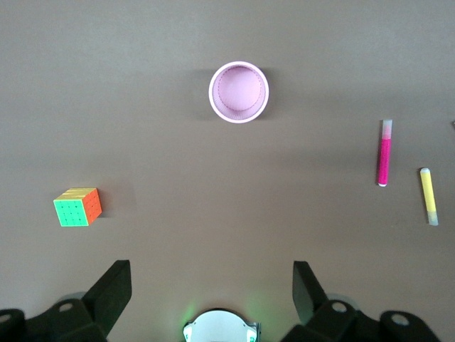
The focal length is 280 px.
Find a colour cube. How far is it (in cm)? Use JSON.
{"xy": [78, 206], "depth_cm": 53.5}
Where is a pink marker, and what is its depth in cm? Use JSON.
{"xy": [386, 142], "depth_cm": 51.3}
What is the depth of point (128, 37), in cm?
47.6
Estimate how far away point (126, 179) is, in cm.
57.3
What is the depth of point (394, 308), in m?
0.661
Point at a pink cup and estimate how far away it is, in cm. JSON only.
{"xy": [239, 85], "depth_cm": 49.2}
